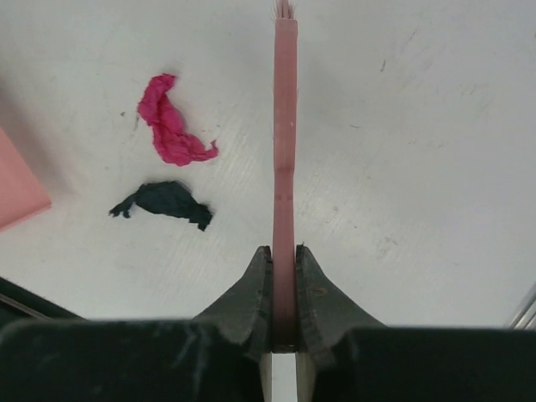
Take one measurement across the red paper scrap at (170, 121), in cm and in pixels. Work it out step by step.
True span ≈ 8.5 cm
Endpoints: (148, 84), (194, 160)
Span in the image = √((194 - 148)² + (160 - 84)²) = 89 px
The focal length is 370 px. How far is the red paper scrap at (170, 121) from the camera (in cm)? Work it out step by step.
Distance = focal length · true span / span in the image = 370 · 8.5 / 89 = 35.3 cm
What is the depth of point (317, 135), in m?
0.395
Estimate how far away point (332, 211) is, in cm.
41.2
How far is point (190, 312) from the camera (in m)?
0.431
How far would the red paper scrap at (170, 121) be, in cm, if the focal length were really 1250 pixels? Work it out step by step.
Distance = focal length · true span / span in the image = 1250 · 8.5 / 89 = 119.4 cm
